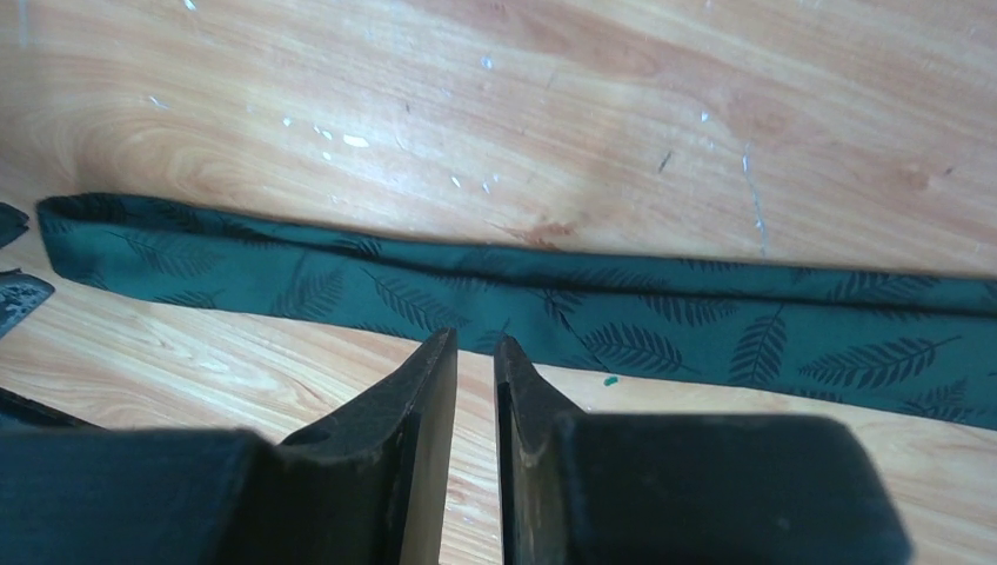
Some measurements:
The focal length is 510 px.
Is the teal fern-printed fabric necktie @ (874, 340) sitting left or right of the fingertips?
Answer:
right
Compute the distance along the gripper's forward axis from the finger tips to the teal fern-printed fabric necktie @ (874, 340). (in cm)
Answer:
Roughly 0.8 cm.
